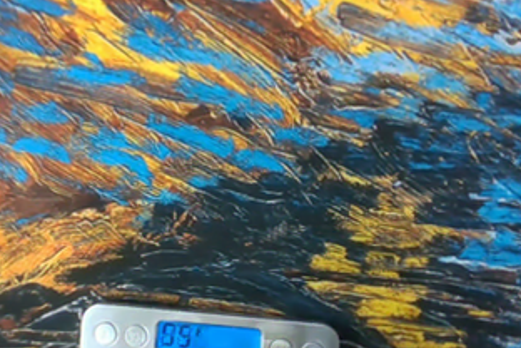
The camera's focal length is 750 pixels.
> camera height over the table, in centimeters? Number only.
31
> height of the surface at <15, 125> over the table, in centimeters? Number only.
0
